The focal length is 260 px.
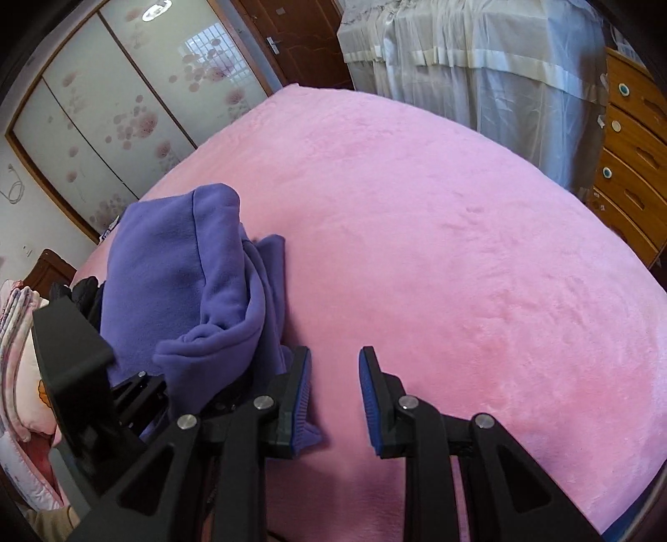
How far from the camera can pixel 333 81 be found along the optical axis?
197.7cm

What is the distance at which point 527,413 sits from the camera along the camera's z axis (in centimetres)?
11.1

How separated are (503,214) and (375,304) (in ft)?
0.494

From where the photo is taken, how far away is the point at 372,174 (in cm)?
28.7

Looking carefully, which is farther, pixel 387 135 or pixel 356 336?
pixel 387 135

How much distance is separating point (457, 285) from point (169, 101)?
215.8 cm

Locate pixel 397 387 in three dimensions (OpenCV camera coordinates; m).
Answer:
(0.022, 0.037, 0.085)

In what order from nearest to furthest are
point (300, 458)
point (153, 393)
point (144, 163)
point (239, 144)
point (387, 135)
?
point (153, 393)
point (300, 458)
point (387, 135)
point (239, 144)
point (144, 163)

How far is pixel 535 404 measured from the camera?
0.111m

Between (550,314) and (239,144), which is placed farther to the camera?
(239,144)

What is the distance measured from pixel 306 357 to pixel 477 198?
0.727ft

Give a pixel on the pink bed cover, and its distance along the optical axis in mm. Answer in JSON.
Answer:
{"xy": [458, 249], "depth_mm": 195}

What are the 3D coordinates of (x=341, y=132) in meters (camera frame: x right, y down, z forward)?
(0.010, -0.265, 0.385)

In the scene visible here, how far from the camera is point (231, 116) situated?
1528 millimetres

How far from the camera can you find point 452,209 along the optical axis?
218 millimetres

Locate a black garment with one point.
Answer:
(84, 292)

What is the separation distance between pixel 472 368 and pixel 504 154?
262mm

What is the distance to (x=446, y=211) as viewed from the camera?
8.64 inches

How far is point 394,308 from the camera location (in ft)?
0.628
